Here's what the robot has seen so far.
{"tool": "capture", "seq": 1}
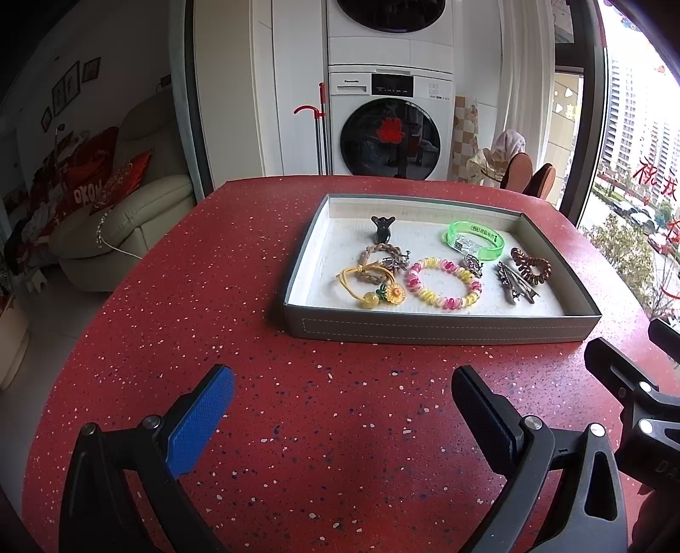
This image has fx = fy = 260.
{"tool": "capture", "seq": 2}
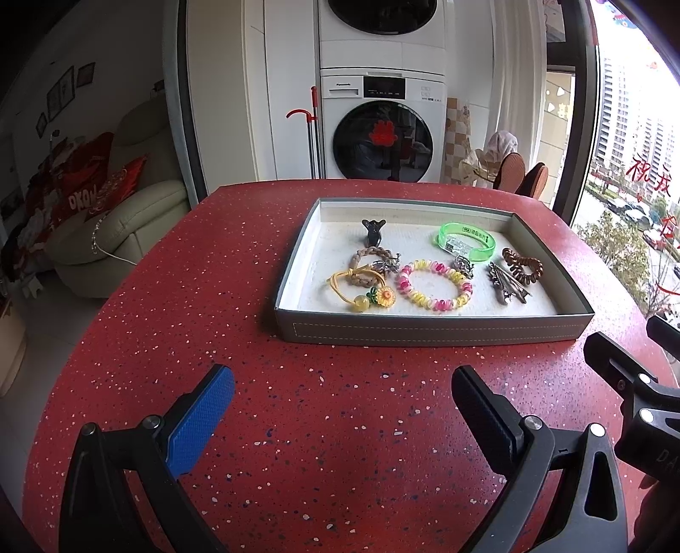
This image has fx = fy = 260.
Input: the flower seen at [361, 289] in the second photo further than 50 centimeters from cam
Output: No.
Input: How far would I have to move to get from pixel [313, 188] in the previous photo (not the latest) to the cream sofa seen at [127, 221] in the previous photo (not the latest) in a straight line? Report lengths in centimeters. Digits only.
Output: 76.6
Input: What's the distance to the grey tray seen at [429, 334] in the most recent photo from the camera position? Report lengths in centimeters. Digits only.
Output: 18.3
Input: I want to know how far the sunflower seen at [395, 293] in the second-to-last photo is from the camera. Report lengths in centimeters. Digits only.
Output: 22.2
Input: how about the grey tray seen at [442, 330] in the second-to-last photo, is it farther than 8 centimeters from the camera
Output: Yes.
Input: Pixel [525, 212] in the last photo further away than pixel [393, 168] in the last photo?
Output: No.
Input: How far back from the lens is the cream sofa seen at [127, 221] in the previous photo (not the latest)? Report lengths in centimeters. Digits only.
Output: 68.7
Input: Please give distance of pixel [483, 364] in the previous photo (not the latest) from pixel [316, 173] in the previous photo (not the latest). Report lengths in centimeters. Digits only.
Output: 132.1
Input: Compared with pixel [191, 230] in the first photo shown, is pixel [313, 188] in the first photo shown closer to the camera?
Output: No.
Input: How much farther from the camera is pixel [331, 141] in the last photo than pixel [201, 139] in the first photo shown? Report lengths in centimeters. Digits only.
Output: 26.2
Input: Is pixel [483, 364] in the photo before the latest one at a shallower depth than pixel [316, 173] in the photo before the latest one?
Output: Yes.
